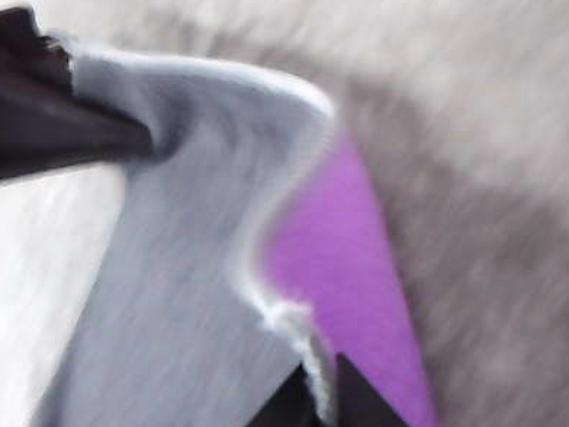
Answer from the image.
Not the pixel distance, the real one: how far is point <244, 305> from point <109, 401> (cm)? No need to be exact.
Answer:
Just about 9 cm.
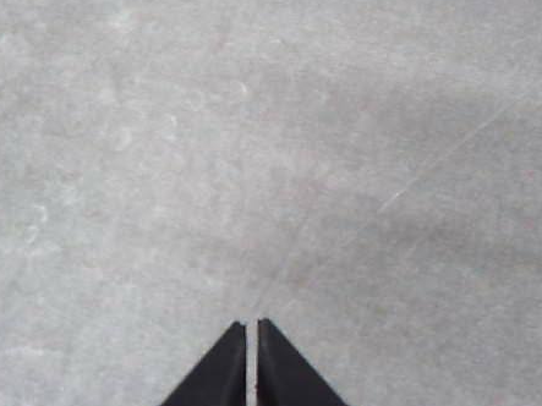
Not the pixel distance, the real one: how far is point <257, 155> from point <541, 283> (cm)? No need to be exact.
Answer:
Just about 15 cm.
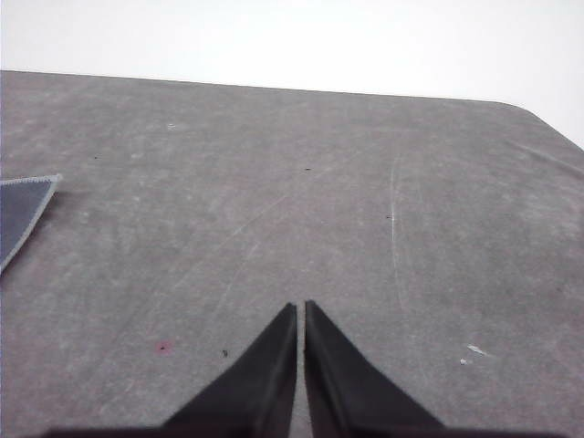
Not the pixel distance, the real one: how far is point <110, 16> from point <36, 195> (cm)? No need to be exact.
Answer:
Just about 40 cm.
